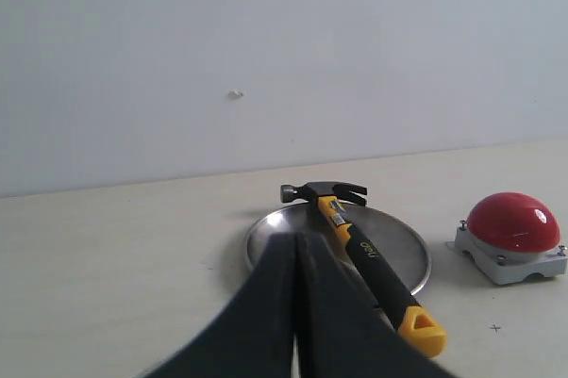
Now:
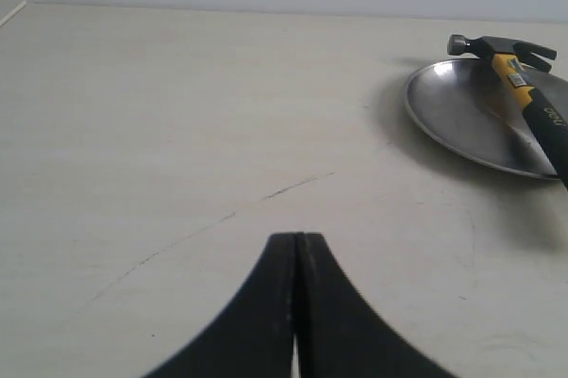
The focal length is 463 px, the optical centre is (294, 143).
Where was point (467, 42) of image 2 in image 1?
[295, 190]
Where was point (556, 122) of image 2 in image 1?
[370, 254]
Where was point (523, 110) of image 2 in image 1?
[345, 247]
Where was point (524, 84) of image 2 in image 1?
[343, 222]
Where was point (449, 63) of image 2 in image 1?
[281, 212]
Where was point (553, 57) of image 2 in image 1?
[365, 193]
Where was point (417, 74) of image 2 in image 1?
[254, 228]
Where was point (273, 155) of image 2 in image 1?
[110, 346]
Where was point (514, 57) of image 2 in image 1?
[334, 198]
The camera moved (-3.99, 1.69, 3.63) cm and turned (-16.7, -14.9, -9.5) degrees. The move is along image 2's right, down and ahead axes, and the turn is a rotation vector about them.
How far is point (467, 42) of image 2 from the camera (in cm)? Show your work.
Same point in image 1: (295, 190)
Lens distortion: small
With the camera's turn undone = (295, 190) rotated by (16.7, 14.9, 9.5) degrees = (423, 63)
Parallax in x = 423 − 467 = -44 px
Pixels from centre = 423 − 294 = 129 px
Depth = (focal length × move right − pixels from centre × move ahead) ÷ parallax = (463 × (-3.99) − 129 × 3.63) ÷ (-44) = (-1847.37 − 468.27) ÷ (-44) = -2315.64 ÷ (-44) = 52.6 cm
